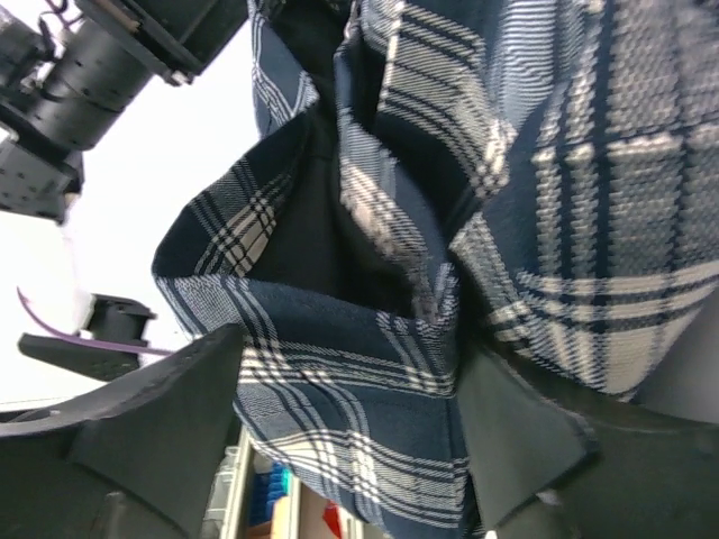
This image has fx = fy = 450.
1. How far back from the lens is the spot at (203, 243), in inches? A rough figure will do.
6 inches
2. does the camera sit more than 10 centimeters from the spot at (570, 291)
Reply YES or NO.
NO
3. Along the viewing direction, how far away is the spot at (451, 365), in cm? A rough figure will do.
12 centimeters
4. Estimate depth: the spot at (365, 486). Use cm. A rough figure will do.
16 centimeters
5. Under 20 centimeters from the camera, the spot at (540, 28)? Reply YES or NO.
YES
